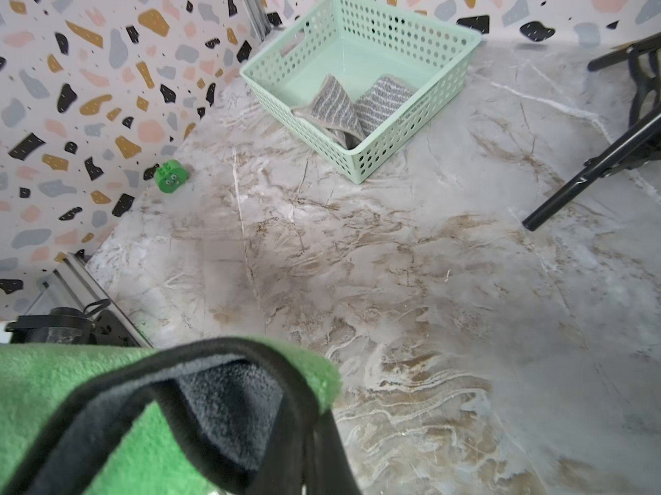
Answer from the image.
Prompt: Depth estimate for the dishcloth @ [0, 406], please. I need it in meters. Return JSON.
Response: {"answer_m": 0.116}

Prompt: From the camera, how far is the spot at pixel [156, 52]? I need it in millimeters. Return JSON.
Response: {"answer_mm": 569}

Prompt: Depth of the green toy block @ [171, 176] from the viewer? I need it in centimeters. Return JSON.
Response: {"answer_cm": 53.3}

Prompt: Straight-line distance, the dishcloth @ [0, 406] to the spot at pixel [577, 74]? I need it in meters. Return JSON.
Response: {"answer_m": 0.680}

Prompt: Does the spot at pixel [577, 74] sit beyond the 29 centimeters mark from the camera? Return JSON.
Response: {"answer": true}

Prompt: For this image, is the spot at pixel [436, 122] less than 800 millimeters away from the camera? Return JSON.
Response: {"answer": true}

